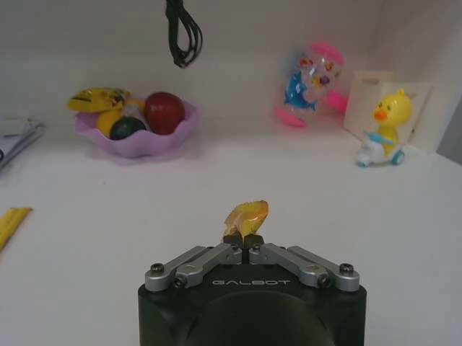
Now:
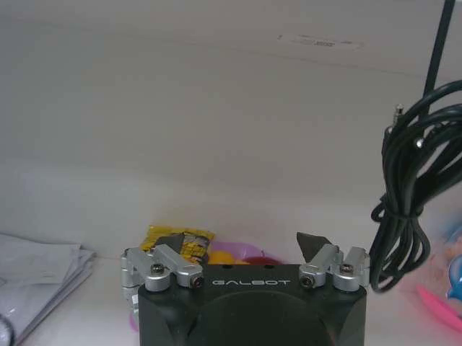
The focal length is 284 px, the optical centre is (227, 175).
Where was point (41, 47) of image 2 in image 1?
out of view
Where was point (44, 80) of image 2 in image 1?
out of view
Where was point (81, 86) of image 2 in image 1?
out of view
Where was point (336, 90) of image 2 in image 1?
out of view
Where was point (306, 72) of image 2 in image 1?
out of view
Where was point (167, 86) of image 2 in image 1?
out of view
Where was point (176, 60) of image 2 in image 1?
out of view
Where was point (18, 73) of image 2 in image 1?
out of view
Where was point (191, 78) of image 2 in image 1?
out of view
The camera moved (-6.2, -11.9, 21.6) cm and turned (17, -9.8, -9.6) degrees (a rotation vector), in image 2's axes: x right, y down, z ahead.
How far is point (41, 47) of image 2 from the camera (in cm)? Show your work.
In image 1: out of view, so can't triangulate
Depth ≈ 42.7 cm
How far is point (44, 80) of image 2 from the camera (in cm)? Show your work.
In image 1: out of view, so can't triangulate
Depth ≈ 43.8 cm
